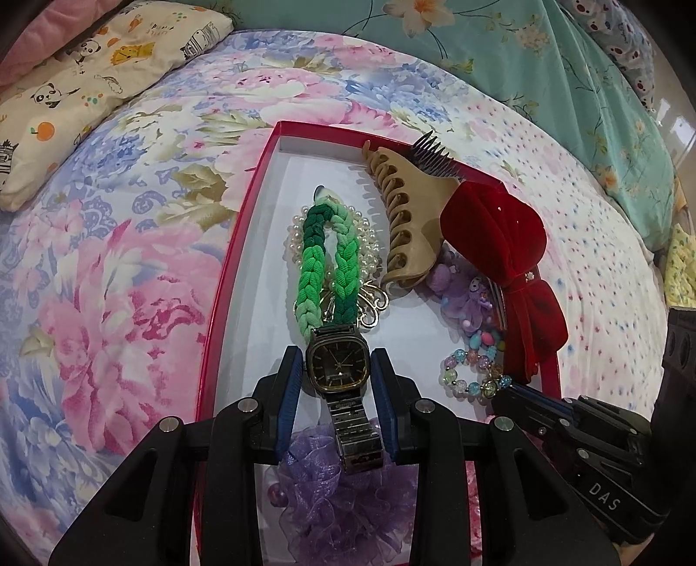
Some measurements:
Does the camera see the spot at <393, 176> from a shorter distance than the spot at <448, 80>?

Yes.

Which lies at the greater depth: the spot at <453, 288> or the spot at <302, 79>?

The spot at <302, 79>.

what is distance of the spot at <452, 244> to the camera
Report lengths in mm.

Approx. 142 millimetres.

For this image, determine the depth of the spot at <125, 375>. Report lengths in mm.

Approx. 103 millimetres.

